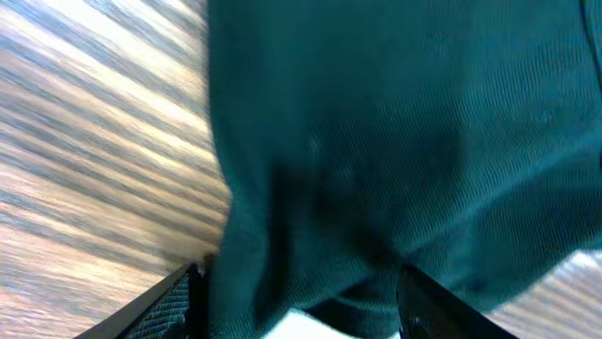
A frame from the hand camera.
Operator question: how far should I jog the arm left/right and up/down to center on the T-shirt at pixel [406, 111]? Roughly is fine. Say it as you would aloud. one inch to the right and two inches up
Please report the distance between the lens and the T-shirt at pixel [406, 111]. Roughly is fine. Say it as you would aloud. three inches
